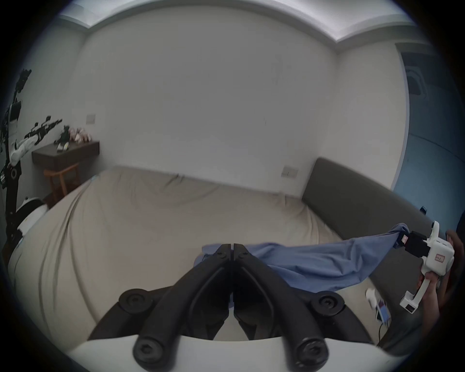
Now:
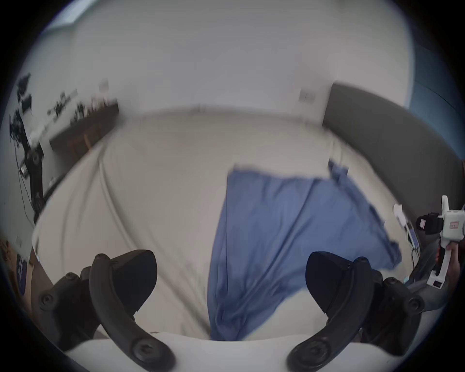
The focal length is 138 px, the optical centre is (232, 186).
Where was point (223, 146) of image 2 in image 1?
[193, 249]
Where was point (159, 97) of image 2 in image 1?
[139, 152]
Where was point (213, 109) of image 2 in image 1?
[191, 179]
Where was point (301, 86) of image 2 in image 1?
[285, 161]
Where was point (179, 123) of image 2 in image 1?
[152, 197]
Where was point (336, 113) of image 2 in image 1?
[317, 191]
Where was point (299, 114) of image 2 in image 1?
[279, 190]
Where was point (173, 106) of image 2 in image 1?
[151, 166]
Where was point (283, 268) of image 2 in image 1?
out of view
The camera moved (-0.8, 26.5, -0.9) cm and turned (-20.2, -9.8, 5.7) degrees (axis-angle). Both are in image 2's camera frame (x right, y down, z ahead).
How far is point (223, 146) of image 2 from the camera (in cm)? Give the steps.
Match in image 1: (193, 249)
Lens distortion: too large to triangulate
Depth by eye ~ 62.7 cm
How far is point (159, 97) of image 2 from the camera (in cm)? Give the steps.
Match in image 1: (139, 152)
Lens distortion: too large to triangulate
Depth by eye ~ 103.0 cm
